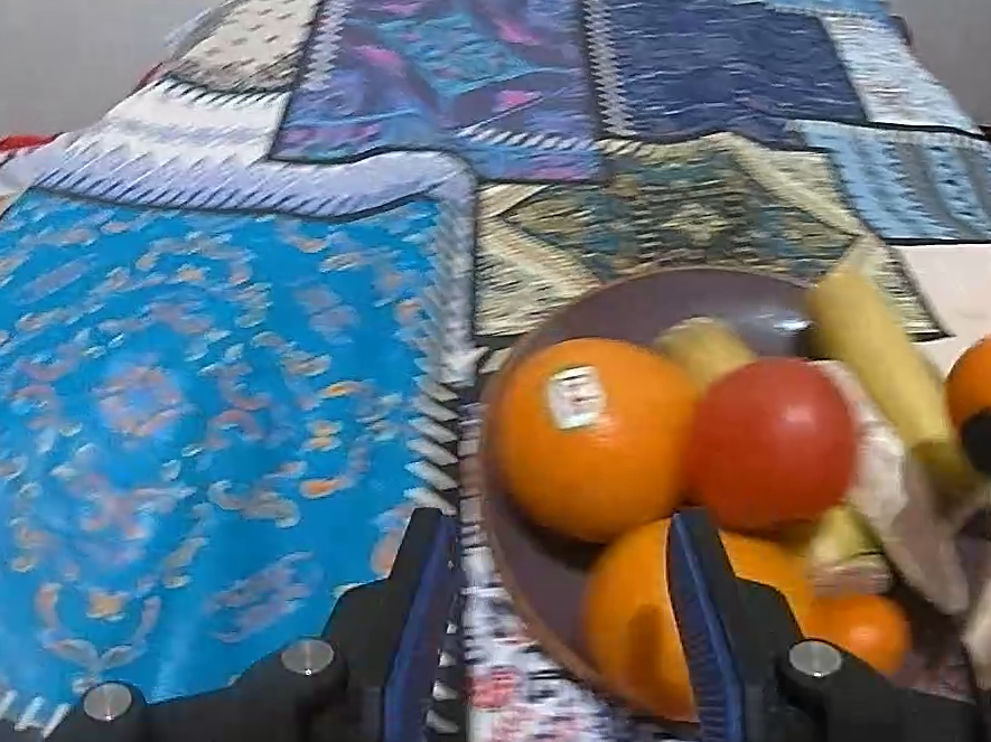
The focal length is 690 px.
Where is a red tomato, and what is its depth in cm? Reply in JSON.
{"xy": [772, 441], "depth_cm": 16.7}
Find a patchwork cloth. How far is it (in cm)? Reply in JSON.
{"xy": [180, 371], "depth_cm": 23.3}
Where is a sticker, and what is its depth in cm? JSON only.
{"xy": [578, 401], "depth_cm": 19.0}
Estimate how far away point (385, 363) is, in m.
0.254
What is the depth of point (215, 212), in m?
0.306
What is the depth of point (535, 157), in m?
0.389
